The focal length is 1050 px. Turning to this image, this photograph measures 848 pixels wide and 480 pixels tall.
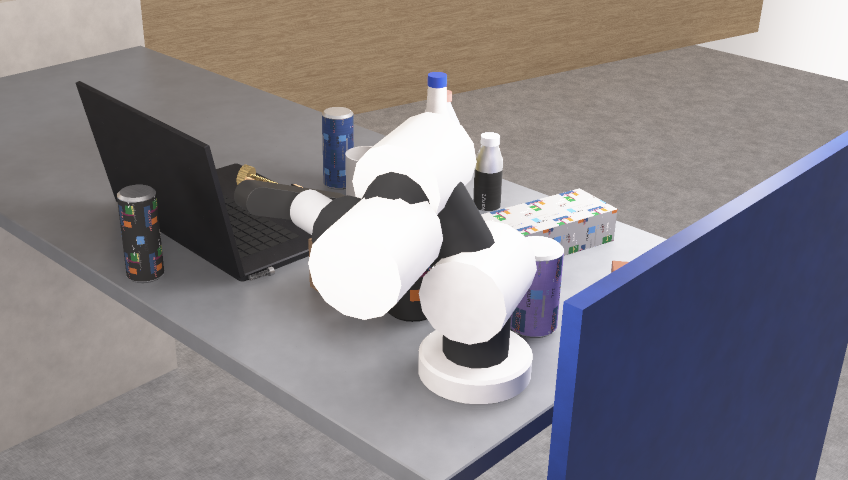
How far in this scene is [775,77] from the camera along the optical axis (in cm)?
547.1

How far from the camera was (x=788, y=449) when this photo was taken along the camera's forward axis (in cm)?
146.8

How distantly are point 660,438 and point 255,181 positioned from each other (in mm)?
538

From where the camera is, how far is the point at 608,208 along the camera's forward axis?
63.97 inches

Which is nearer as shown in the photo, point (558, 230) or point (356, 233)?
point (356, 233)

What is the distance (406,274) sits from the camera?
108.9cm

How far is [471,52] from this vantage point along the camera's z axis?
16.693ft

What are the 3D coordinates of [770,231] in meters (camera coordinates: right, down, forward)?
(0.378, -0.009, 1.147)

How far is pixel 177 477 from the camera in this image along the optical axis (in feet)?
8.356

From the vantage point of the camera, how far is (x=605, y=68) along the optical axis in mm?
5549

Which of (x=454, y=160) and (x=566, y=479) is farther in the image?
(x=454, y=160)

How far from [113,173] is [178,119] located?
1.453 ft

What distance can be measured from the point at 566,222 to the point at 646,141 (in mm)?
3157

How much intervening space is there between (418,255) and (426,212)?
0.193ft

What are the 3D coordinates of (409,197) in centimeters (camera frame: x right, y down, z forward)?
(-1.6, -4.6, 114.7)

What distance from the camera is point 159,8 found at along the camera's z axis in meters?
4.122
